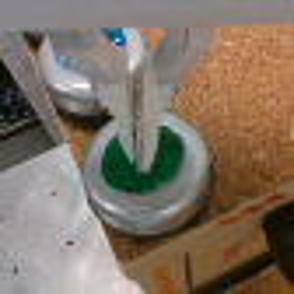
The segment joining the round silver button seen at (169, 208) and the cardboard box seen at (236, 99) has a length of 3.9 inches.
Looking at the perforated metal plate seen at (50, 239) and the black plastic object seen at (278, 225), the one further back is the perforated metal plate.
